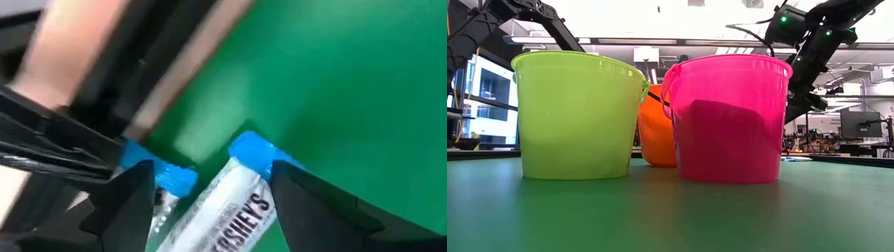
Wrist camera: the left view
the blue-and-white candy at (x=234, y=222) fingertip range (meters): 0.018
